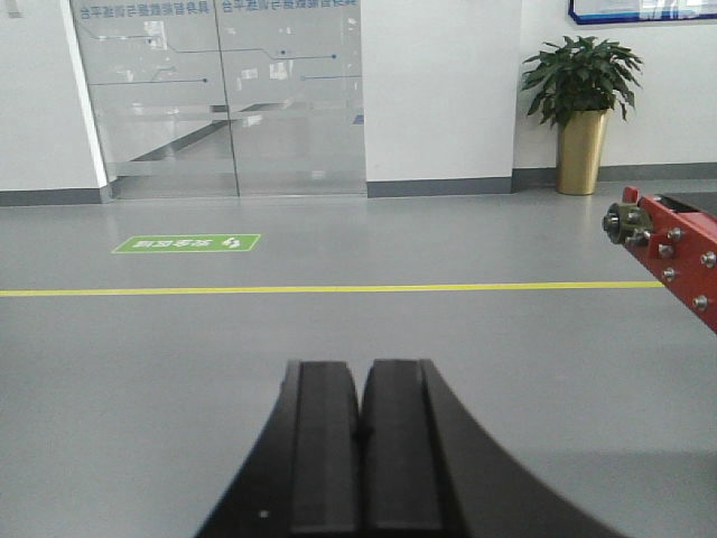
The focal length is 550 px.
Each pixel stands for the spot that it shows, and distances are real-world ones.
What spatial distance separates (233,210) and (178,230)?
42.0 cm

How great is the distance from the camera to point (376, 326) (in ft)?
6.59

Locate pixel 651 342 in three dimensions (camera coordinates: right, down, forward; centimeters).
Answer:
(95.5, 29.7, 183.3)

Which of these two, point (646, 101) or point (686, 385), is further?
point (646, 101)

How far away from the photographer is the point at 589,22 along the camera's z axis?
3402 millimetres

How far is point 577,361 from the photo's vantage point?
5.742 ft

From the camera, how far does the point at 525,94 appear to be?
11.404 feet

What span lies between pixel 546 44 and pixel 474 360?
2439 mm

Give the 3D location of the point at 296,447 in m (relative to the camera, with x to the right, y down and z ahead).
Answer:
(-0.012, 0.037, 0.105)

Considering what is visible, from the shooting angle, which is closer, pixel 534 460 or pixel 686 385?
pixel 534 460

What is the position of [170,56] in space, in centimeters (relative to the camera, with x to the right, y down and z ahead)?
(-117.4, -121.8, 348.1)

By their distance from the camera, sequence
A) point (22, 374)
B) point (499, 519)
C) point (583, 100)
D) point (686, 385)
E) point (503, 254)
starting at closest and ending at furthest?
point (499, 519) → point (686, 385) → point (22, 374) → point (503, 254) → point (583, 100)

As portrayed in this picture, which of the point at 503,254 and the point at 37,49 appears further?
the point at 37,49

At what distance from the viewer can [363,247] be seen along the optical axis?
9.084ft

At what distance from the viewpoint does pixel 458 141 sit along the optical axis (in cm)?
348.2

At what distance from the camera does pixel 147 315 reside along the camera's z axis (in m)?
2.19

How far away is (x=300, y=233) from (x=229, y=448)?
167.4cm

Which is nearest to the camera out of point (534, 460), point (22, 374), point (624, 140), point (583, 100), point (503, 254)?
point (534, 460)

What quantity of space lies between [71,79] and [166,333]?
2.27 meters

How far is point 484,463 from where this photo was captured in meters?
0.10

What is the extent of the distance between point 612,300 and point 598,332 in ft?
0.88

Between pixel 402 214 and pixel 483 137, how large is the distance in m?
0.76

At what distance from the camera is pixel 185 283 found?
246.7 centimetres
